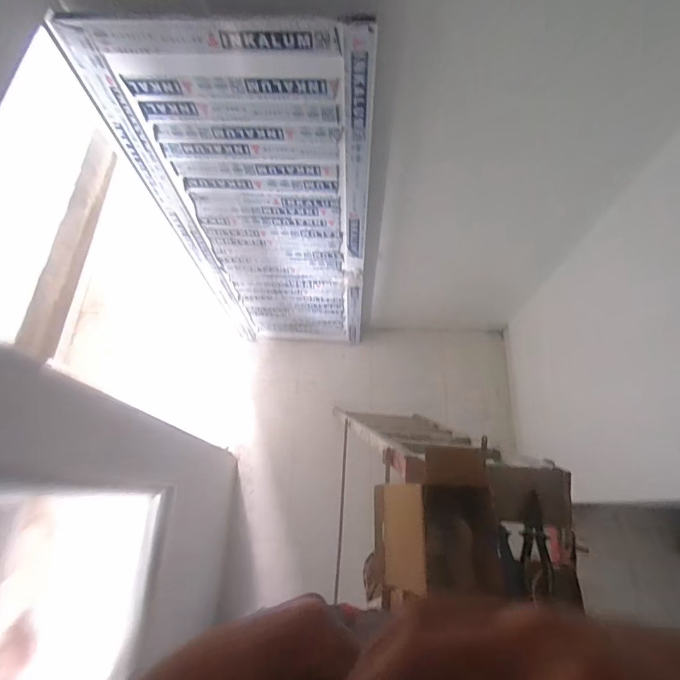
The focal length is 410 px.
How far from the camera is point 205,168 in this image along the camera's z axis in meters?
1.42

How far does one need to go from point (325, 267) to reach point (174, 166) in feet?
2.53

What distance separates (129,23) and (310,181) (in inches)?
25.37

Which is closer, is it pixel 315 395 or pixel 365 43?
pixel 365 43

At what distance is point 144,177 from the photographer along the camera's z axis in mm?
1443

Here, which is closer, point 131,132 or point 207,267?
point 131,132

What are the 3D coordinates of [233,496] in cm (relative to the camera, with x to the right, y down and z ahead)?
(-60.4, 88.8, 230.7)

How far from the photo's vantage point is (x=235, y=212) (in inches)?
62.82

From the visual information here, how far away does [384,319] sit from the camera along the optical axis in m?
2.77

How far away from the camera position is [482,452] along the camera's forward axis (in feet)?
2.43

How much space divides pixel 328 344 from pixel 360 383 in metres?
0.34

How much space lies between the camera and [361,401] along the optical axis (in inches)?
107.08

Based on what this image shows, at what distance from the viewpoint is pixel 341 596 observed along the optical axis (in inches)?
55.48

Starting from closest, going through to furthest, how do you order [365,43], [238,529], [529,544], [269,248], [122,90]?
[529,544] → [365,43] → [122,90] → [269,248] → [238,529]

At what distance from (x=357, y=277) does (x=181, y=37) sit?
3.790 ft

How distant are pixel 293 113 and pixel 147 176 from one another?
23.40 inches

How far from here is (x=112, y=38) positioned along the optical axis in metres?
1.01

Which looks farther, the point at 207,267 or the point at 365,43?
the point at 207,267

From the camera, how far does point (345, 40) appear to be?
0.99m

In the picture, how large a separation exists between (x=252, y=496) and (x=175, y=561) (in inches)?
27.57

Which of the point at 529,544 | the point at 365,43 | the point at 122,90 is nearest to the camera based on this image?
the point at 529,544

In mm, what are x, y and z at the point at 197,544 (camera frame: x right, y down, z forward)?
(-645, 923, 1835)

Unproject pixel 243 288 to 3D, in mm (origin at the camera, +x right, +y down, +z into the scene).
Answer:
(-521, -275, 2186)
